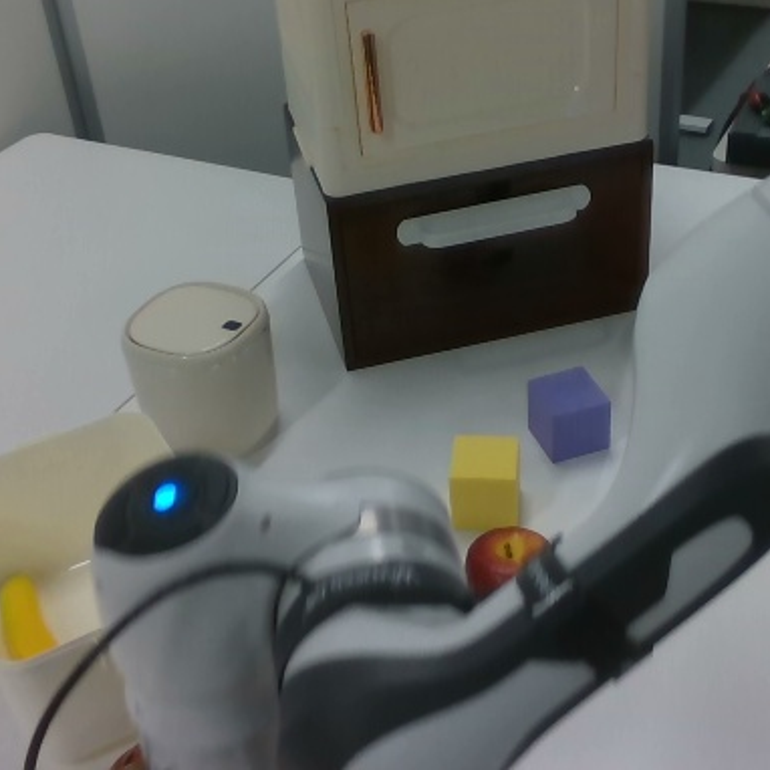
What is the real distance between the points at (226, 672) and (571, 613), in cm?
17.6
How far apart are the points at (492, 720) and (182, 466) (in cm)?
18.4
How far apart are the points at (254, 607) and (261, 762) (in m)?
0.101
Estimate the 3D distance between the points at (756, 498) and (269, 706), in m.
0.267
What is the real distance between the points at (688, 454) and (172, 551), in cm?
22.5
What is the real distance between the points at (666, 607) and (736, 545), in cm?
3.8
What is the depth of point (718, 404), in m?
0.496
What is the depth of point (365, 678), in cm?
50.6
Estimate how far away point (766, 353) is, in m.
0.500
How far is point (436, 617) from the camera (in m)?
0.538
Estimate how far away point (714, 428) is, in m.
0.493
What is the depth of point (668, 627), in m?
0.511
